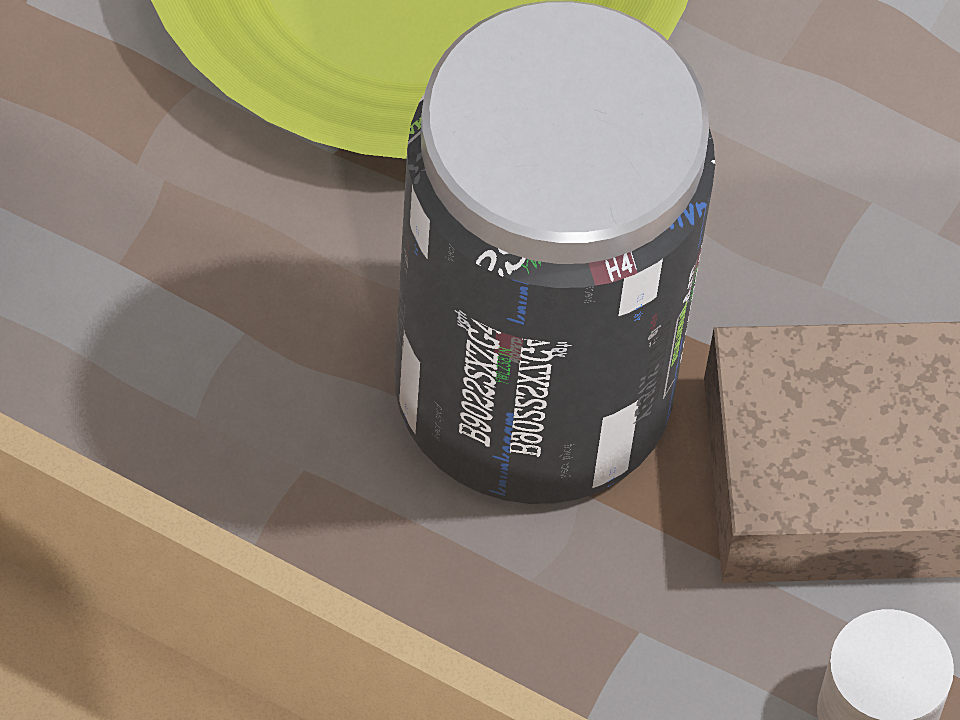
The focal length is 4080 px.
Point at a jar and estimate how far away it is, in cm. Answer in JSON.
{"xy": [550, 249], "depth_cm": 109.1}
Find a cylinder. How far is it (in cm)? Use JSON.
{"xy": [886, 670], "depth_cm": 116.1}
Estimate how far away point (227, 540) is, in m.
1.125
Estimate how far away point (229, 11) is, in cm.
128.8
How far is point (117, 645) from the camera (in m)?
1.187
